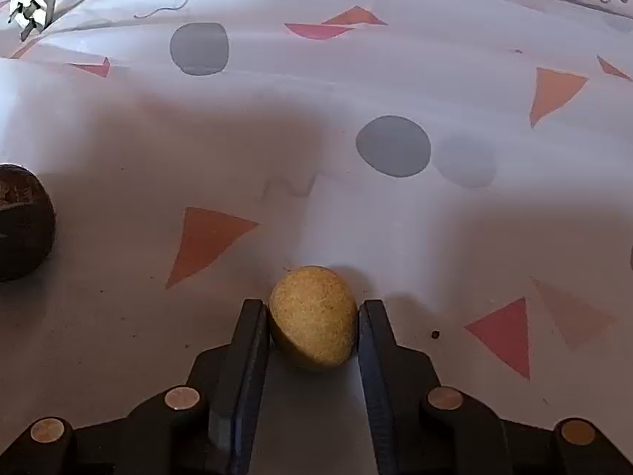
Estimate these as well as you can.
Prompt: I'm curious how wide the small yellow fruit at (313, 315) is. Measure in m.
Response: roughly 0.023m

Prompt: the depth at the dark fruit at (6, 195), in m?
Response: roughly 0.129m

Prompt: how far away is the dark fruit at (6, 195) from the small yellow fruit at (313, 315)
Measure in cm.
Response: roughly 11.1cm

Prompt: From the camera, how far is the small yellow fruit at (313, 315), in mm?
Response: roughly 109mm

